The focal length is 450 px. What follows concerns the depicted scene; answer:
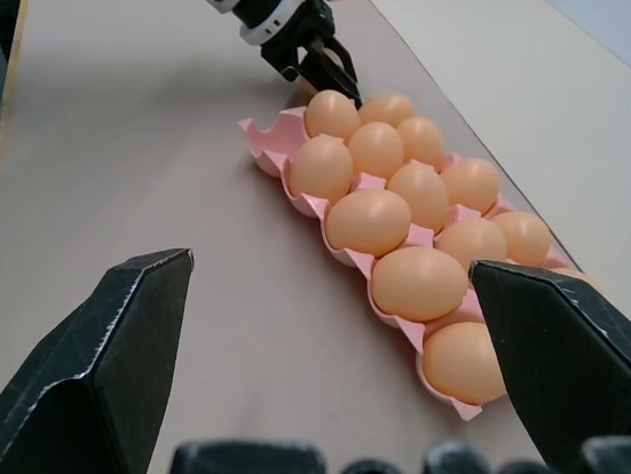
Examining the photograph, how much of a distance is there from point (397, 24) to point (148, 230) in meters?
0.475

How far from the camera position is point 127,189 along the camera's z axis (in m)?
0.281

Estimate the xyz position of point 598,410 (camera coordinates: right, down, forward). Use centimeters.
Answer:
(4.0, 2.5, 6.5)

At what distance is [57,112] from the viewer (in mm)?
313

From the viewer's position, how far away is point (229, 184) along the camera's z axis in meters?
0.308

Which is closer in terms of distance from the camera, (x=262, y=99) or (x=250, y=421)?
(x=250, y=421)

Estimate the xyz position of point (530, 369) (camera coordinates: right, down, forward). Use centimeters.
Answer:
(3.8, 2.3, 8.0)

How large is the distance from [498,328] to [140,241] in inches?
8.50

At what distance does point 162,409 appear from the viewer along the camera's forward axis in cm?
7.9

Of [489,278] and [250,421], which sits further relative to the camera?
[250,421]

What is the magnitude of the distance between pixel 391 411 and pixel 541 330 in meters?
0.166

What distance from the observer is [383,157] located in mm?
312

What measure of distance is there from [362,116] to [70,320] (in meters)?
0.326

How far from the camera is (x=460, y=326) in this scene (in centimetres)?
22.8

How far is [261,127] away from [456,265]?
199 mm

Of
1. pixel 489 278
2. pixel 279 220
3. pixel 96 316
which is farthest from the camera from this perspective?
pixel 279 220

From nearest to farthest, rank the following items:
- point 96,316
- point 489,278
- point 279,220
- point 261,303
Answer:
point 96,316 → point 489,278 → point 261,303 → point 279,220

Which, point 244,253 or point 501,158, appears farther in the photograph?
point 501,158

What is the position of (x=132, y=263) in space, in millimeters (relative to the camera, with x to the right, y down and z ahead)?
(-33, 5, 81)

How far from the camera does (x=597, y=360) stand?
0.214 ft

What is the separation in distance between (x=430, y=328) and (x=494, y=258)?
2.74 inches

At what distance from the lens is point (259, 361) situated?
0.743 feet

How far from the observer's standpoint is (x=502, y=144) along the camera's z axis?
1.462 feet
